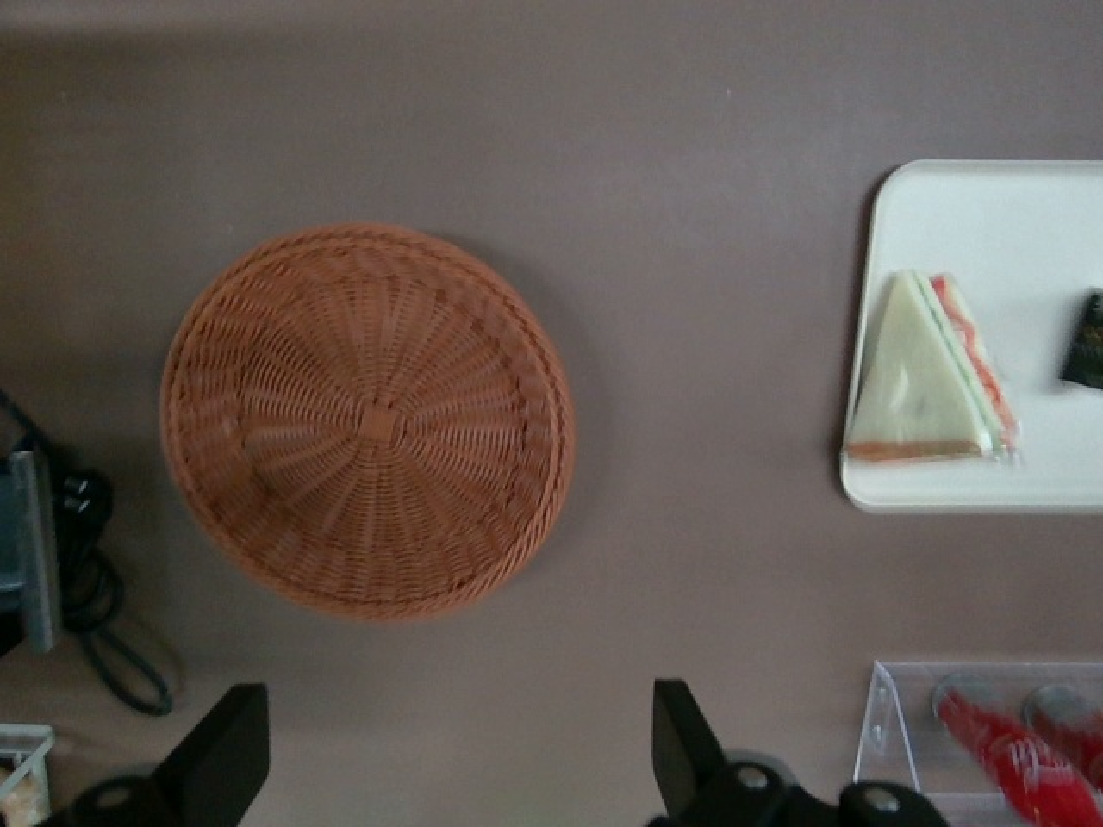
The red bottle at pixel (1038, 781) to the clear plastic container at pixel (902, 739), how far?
133 millimeters

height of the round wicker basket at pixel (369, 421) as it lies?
57 millimeters

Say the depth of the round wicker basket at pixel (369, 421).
516 millimeters

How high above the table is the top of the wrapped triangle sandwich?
108 millimeters

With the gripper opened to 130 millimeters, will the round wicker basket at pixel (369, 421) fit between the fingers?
No

